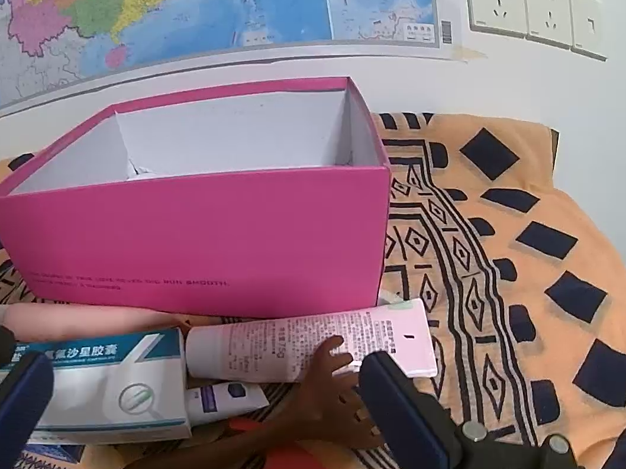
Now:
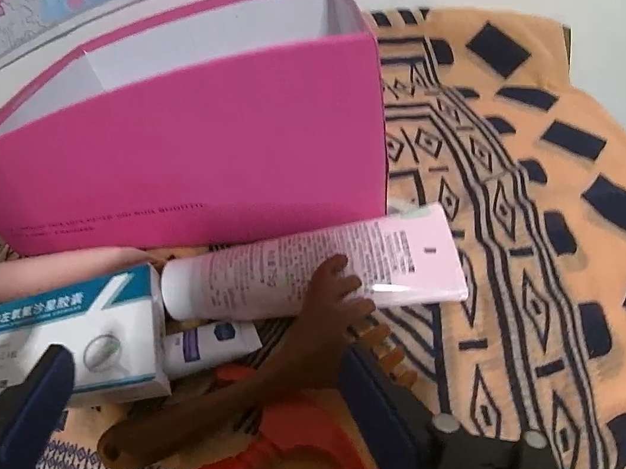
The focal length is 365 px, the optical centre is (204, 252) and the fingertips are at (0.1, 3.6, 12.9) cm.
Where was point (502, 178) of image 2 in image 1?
[476, 276]
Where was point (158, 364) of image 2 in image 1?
[185, 412]
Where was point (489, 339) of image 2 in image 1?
[452, 408]
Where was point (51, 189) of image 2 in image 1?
[91, 248]
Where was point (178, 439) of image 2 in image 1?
out of view
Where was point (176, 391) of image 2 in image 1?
[193, 436]
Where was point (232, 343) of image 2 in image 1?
[243, 400]
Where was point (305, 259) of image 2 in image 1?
[309, 337]
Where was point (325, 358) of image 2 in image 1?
[320, 416]
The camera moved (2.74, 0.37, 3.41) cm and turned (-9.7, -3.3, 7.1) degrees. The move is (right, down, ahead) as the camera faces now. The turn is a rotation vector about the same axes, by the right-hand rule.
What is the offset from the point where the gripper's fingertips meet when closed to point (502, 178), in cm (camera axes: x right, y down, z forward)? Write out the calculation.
In image 1: (476, 276)
Lens distortion: too large to triangulate
Depth ~ 17.0 cm
Right of the camera ~ 18.9 cm
Down from the camera ~ -4.7 cm
From the fingertips = (right, down, depth) - fingertips = (18.9, -4.7, 17.0) - (0.1, 3.6, 12.9) = (18.8, -8.3, 4.1) cm
Would closing now pinch that exact spot? no
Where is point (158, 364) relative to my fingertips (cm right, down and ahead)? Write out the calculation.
In image 1: (185, 412)
Lens distortion: small
Without the rotation = (185, 412) rotated by (9.7, 3.3, -7.1) degrees = (222, 343)
Disparity in x = 222 - 158 = 64 px
Pixels from centre = 222 - 204 = 18 px
Depth = (focal length * move right - pixels from centre * move ahead) / disparity = (365 * 2.74 - 18 * 3.41) / 64 = (1000.1 - 61.38) / 64 = 938.72 / 64 = 14.7 cm
Right of the camera ~ -1.9 cm
Down from the camera ~ 4.7 cm
From the fingertips = (right, down, depth) - fingertips = (-1.9, 4.7, 14.7) - (0.1, 3.6, 12.9) = (-2.0, 1.1, 1.8) cm
Would closing now pinch that exact spot? maybe
